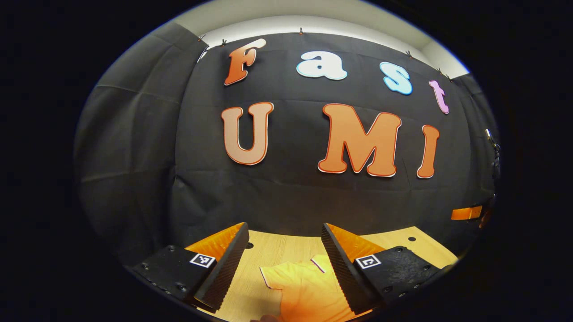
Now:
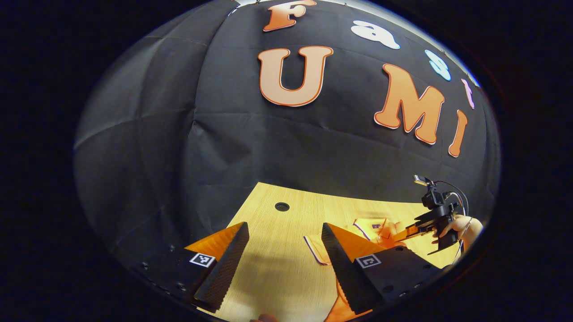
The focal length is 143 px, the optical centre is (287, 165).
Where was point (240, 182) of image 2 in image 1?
[217, 226]
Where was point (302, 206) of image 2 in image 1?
[265, 245]
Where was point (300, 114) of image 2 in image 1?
[255, 171]
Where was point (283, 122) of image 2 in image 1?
[242, 178]
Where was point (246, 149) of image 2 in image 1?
[218, 200]
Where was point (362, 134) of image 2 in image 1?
[311, 182]
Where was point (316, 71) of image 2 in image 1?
[262, 130]
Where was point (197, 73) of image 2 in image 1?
[175, 133]
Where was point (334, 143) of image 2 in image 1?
[286, 193]
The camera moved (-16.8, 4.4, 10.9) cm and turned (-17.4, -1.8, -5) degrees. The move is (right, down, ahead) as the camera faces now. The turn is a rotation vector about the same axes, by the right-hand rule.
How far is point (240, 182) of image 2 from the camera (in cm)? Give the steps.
Same point in image 1: (217, 226)
Lens distortion: too large to triangulate
Depth by eye ~ 64.5 cm
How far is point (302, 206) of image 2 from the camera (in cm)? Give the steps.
Same point in image 1: (265, 245)
Lens distortion: too large to triangulate
Depth by eye ~ 52.1 cm
